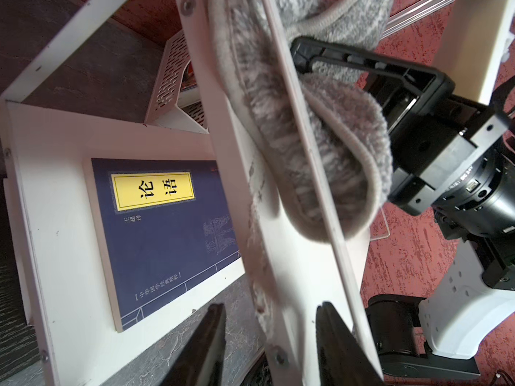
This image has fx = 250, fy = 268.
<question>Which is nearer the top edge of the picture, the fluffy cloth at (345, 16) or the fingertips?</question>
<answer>The fluffy cloth at (345, 16).</answer>
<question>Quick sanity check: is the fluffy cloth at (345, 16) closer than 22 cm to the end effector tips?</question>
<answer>Yes.</answer>
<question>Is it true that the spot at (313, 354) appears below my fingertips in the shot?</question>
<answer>Yes.</answer>
